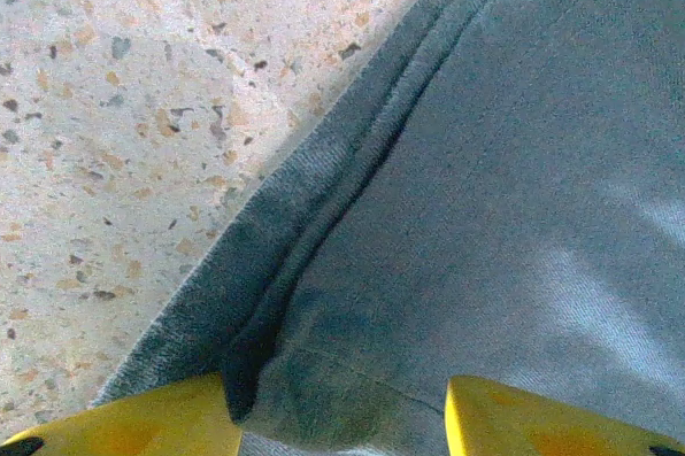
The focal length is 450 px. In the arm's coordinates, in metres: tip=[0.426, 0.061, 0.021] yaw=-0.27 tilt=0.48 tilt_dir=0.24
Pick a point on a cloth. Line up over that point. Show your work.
Cloth: at (489, 215)
Spot straight below the gripper: (328, 377)
Offset right in the picture ≈ 0.040 m
Offset up in the picture ≈ 0.034 m
Picture right, in the arm's axes = (cos(yaw), sin(yaw)) = (cos(-0.27), sin(-0.27)) = (0.964, -0.267)
Picture up, in the arm's axes = (-sin(yaw), cos(yaw)) = (0.267, 0.964)
Move = offset right × picture right + offset up × picture up = 0.040 × (0.964, -0.267) + 0.034 × (0.267, 0.964) = (0.048, 0.022) m
New position = tip + move = (0.426, 0.061) + (0.048, 0.022) = (0.474, 0.083) m
Distance to move = √(0.048² + 0.022²) = 0.053 m
Lined up before the move (within 0.02 m)? 0.053 ≥ 0.02, so no
